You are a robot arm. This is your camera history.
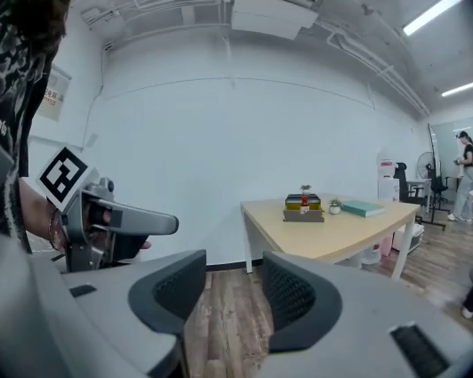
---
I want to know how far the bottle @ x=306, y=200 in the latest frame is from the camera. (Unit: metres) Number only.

0.66

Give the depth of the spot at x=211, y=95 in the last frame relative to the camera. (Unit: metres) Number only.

1.29

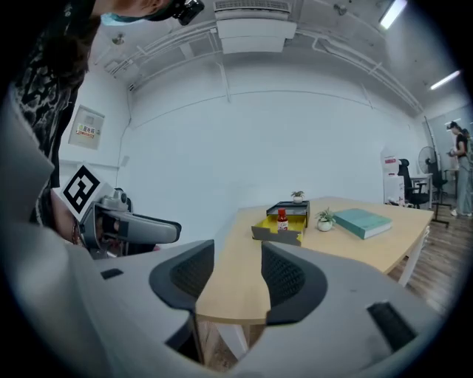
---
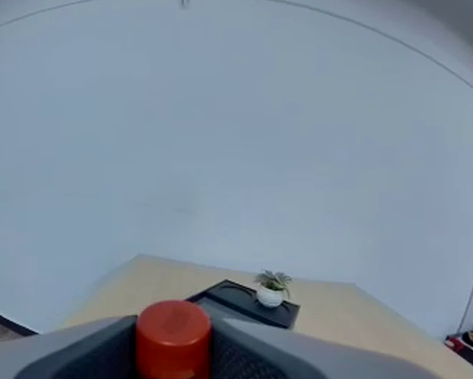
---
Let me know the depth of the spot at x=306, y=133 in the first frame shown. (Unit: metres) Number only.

1.44

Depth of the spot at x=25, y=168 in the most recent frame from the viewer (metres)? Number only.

0.83

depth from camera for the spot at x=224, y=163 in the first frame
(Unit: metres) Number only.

1.34

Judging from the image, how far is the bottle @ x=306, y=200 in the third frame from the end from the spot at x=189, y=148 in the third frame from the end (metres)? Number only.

1.17

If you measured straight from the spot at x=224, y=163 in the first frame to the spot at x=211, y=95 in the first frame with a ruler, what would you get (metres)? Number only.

0.79

